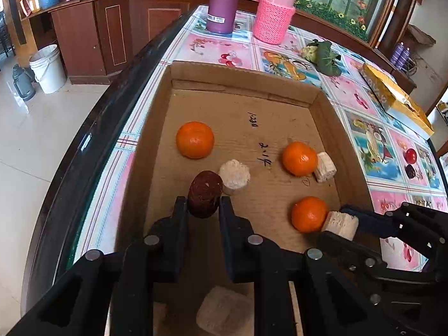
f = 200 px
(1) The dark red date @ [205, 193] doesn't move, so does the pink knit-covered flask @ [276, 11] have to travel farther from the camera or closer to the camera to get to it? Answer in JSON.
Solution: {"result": "closer"}
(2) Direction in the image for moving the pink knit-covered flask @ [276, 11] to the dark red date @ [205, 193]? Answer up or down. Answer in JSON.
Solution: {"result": "down"}
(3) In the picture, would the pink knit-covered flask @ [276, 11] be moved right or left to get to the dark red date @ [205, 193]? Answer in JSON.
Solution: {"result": "left"}
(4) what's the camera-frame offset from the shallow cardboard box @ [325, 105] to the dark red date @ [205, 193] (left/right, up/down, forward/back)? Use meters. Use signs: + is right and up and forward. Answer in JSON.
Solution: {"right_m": -0.157, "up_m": -0.084, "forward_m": -0.095}
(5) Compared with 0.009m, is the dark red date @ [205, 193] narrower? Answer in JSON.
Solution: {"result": false}
